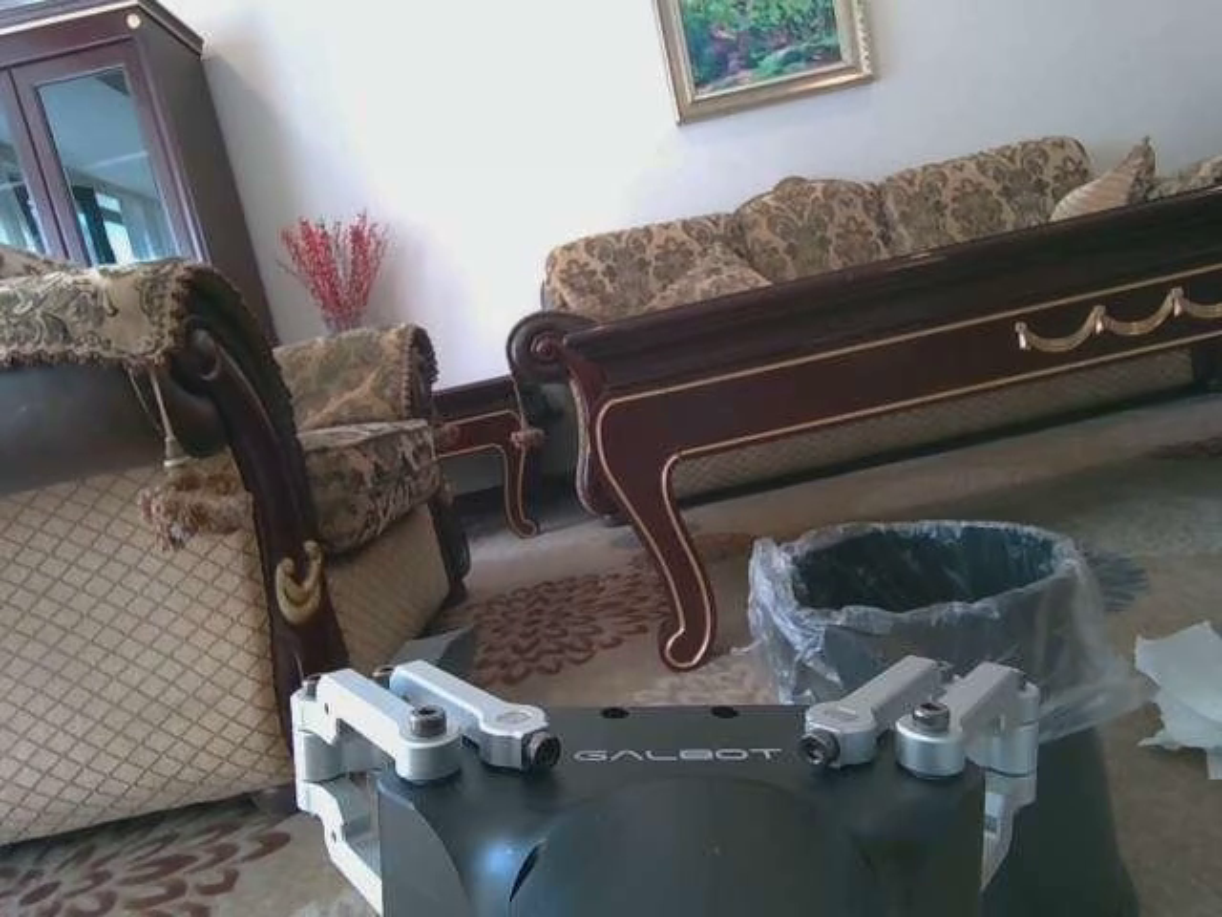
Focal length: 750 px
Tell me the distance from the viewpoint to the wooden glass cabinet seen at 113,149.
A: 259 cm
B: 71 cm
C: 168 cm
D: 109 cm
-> A: 259 cm
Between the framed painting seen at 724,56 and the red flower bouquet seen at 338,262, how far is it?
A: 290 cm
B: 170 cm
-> B: 170 cm
